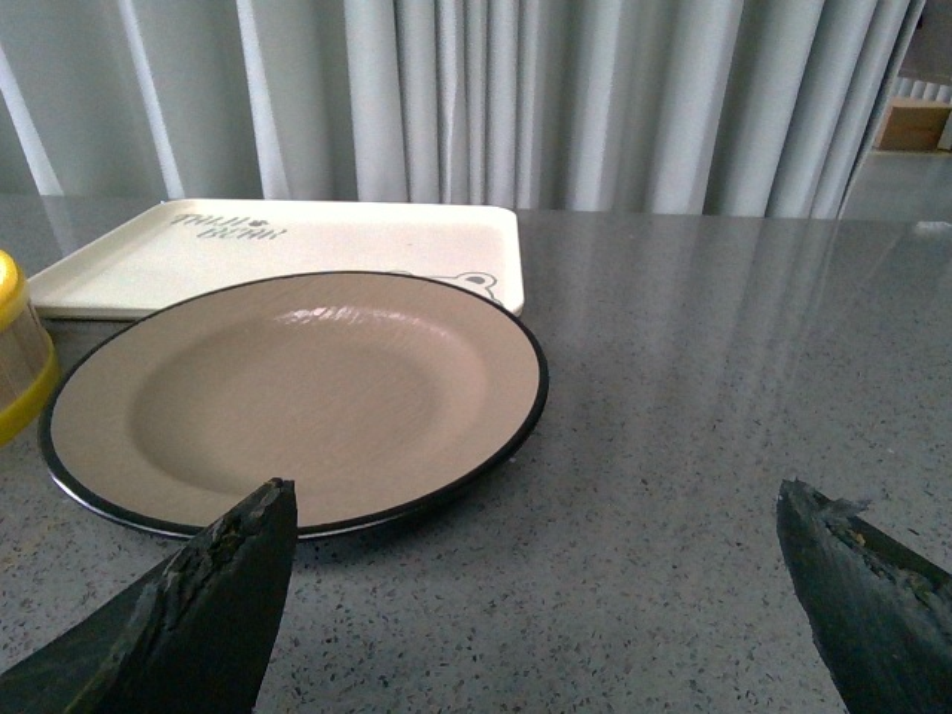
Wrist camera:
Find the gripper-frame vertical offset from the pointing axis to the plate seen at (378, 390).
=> 10.7 cm down
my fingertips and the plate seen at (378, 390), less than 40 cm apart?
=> yes
